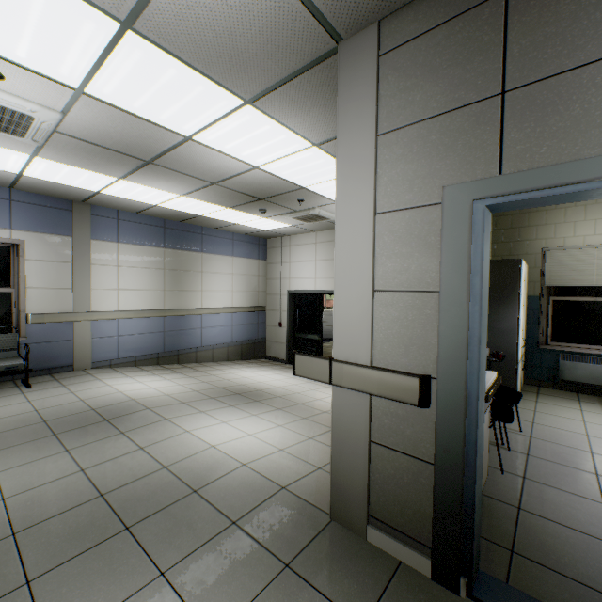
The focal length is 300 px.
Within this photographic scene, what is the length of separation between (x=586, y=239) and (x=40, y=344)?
9620mm

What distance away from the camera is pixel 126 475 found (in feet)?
8.54

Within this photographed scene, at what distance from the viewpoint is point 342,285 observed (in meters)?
2.05

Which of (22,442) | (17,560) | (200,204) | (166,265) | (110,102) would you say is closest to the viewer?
(17,560)

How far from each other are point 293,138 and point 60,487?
3.88 m

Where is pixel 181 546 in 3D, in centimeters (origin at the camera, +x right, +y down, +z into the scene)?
(-75, 154, 189)

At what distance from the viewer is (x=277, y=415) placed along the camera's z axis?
14.1 ft

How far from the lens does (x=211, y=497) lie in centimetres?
235

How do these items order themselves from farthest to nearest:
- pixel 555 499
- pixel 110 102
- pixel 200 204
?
pixel 200 204 > pixel 110 102 > pixel 555 499

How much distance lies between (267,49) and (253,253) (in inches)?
289

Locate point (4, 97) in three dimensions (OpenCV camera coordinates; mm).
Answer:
(-2567, -1761, 2604)

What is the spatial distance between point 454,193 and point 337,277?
2.77 feet

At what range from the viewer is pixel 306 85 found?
2.45 metres

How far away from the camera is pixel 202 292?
8.01 metres

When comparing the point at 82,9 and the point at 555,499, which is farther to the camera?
the point at 555,499

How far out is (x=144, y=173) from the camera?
4.37 meters

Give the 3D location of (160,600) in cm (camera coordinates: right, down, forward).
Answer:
(-73, 155, 156)

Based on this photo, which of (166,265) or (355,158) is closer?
(355,158)

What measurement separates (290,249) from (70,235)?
5286 mm

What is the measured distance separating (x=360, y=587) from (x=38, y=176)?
6.22 metres

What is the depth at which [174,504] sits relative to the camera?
226cm

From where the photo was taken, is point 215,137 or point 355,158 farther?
point 215,137

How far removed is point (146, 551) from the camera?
6.07ft
